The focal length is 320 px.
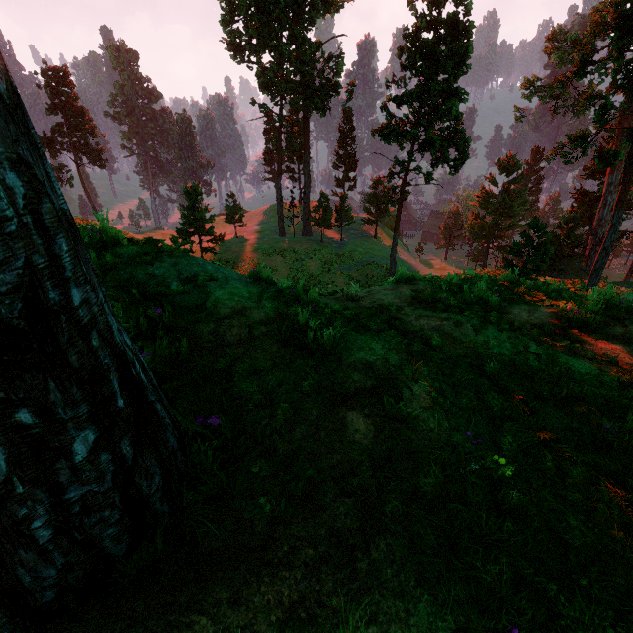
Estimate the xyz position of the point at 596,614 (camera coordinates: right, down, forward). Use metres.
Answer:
(1.59, 1.69, 1.79)

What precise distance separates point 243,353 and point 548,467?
2.99 meters

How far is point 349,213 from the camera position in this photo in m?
41.3

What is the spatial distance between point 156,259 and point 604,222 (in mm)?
47596

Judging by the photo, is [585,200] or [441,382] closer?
[441,382]

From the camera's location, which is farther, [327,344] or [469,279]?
[469,279]

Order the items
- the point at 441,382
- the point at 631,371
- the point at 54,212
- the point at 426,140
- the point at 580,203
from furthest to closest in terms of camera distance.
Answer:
the point at 580,203 > the point at 426,140 > the point at 631,371 > the point at 441,382 > the point at 54,212

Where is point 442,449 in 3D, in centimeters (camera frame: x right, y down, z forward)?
(100, 106, 251)

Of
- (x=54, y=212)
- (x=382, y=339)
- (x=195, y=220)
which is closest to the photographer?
(x=54, y=212)

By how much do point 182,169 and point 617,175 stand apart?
83028 mm

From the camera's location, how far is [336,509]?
2088 millimetres

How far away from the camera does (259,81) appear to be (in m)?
33.0

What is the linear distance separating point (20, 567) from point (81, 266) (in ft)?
4.57

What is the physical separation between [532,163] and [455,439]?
81.8 meters

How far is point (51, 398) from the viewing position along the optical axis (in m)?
1.34

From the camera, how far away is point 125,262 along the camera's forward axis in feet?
15.2

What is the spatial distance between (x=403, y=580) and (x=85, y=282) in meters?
2.33

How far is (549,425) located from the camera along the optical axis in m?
3.25

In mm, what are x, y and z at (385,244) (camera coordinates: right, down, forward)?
(10242, -10684, 47156)

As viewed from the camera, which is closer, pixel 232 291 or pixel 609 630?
pixel 609 630

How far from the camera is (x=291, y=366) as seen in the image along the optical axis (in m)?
3.24

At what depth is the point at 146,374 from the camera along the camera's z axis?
2.03 m

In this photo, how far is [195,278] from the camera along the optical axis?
4.58m
